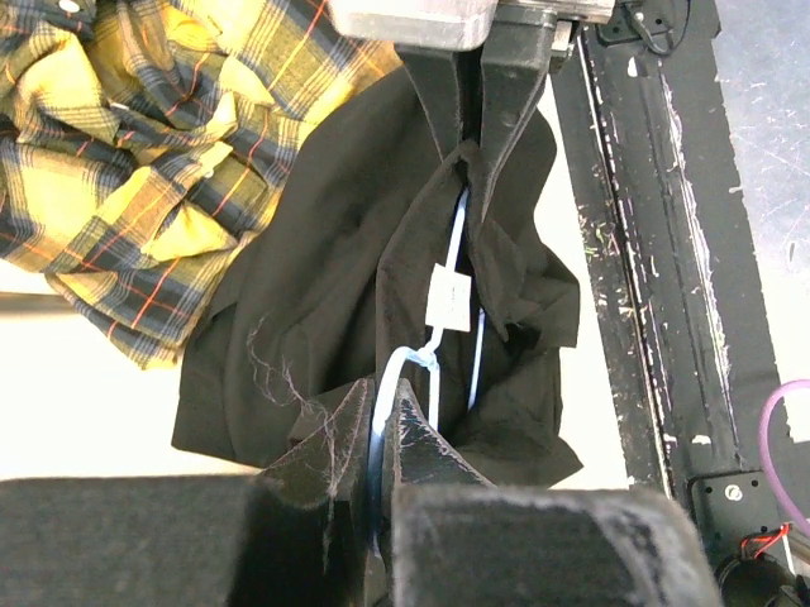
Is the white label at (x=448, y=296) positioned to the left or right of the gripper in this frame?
Right
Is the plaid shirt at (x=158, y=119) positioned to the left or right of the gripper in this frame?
Left
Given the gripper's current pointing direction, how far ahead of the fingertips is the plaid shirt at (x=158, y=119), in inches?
Approximately 13.7 inches
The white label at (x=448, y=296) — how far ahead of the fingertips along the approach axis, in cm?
Approximately 9.0 centimetres
